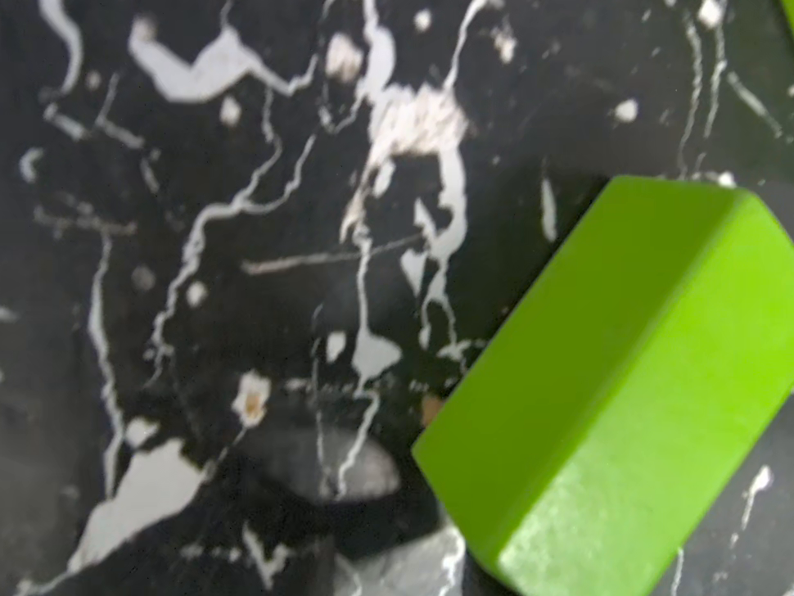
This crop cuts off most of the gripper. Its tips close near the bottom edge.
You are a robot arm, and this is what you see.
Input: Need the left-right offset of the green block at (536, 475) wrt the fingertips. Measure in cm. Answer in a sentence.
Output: It comes to 1.8 centimeters to the right.
